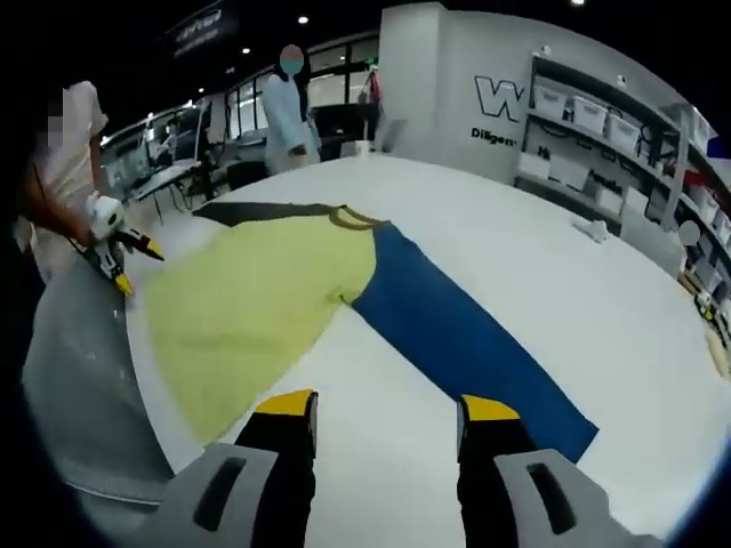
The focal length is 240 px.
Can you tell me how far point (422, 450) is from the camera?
0.160 m

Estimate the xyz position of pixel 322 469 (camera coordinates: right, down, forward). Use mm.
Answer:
(-43, 143, 143)

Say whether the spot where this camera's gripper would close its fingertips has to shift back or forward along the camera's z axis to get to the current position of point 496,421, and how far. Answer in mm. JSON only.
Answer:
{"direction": "back", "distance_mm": 51}

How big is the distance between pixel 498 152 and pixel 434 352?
2.589 m

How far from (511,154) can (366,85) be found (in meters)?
1.730

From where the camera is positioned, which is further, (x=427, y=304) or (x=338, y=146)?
(x=338, y=146)

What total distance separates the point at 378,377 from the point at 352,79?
4215mm

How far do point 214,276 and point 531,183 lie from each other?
256.9 centimetres

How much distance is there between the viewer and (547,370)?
213mm

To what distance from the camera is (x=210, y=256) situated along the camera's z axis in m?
0.357

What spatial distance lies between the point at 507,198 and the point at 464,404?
798mm

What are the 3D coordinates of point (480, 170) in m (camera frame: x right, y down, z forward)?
(1.097, -1.241, 2.243)

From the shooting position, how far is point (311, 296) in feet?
0.935

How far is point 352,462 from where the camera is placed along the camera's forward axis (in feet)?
0.492

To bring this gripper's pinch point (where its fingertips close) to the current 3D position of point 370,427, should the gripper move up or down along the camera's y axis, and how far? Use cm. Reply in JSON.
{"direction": "down", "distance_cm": 6.3}

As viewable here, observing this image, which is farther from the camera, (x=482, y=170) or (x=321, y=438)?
(x=482, y=170)

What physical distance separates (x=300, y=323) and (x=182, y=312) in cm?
18.9

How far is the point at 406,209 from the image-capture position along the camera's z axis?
1.720 ft

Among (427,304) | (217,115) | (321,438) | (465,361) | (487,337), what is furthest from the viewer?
(217,115)

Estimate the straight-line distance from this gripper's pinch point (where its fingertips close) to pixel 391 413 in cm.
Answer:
8.0

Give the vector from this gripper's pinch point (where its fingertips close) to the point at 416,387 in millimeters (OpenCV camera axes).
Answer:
(23, 39, 79)

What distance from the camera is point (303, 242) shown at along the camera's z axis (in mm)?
390

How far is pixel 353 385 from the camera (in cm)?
20.7

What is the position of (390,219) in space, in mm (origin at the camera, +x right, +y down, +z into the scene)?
(23, -132, 476)

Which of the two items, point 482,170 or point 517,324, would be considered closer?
point 517,324

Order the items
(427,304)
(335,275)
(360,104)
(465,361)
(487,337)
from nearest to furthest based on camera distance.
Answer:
(465,361), (487,337), (427,304), (335,275), (360,104)

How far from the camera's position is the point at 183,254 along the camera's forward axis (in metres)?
0.371
